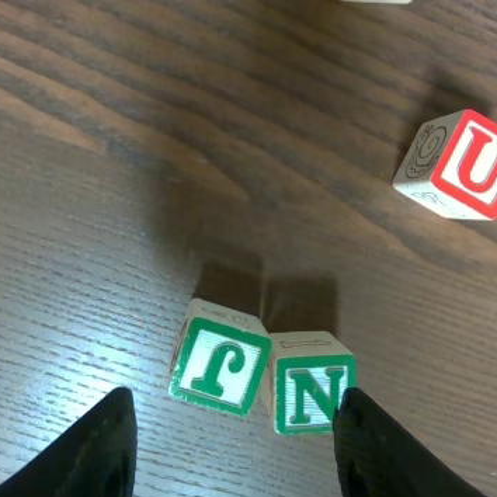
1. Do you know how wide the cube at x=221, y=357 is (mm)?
31 mm
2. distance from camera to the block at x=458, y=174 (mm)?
160 mm
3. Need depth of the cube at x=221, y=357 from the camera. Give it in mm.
158 mm
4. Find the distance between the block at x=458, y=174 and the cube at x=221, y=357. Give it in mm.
105 mm
